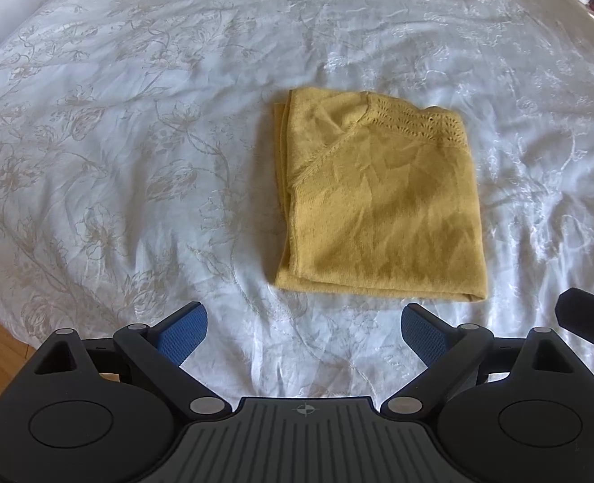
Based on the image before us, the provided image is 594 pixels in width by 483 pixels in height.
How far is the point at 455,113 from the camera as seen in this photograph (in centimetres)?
34.9

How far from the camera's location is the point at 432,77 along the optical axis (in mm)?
417

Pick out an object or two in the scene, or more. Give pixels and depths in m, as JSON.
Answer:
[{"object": "white floral bedspread", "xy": [129, 132], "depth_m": 0.352}, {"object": "small mustard-yellow knit garment", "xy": [380, 199], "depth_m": 0.303}]

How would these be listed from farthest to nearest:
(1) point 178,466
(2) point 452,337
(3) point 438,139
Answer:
(3) point 438,139, (2) point 452,337, (1) point 178,466

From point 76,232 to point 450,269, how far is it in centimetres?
37.1

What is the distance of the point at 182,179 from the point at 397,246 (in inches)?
8.68

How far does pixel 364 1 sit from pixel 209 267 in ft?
1.81

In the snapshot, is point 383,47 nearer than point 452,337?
No

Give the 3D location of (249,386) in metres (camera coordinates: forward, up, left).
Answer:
(0.264, -0.124, 0.041)

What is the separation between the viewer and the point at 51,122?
350 mm

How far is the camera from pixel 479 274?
0.878ft

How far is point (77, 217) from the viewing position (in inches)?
11.86

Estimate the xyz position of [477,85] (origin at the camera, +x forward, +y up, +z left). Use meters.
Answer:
(0.416, 0.237, -0.276)

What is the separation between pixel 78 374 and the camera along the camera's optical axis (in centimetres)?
6.3

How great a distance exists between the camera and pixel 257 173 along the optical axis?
334 mm

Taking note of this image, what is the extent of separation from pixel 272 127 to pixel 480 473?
1.204 feet

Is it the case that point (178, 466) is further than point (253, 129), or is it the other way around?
point (253, 129)

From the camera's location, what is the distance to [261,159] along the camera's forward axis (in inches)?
13.44
